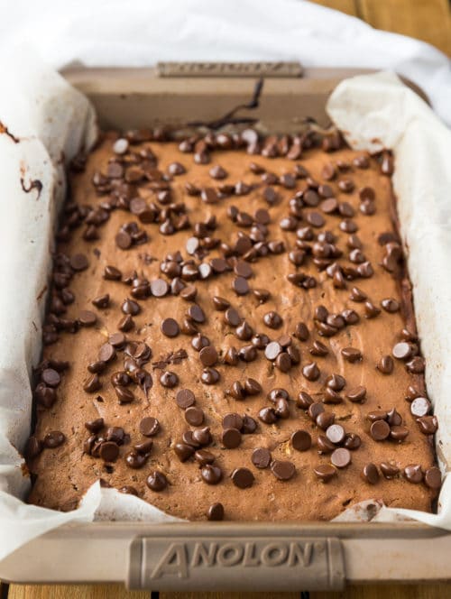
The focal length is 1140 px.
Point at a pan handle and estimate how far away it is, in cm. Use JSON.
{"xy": [234, 562], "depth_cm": 59.3}
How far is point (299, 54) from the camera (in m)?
0.813
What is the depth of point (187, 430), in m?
0.667
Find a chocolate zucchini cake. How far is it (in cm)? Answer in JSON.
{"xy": [232, 331], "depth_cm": 70.8}
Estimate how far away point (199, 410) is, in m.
0.672
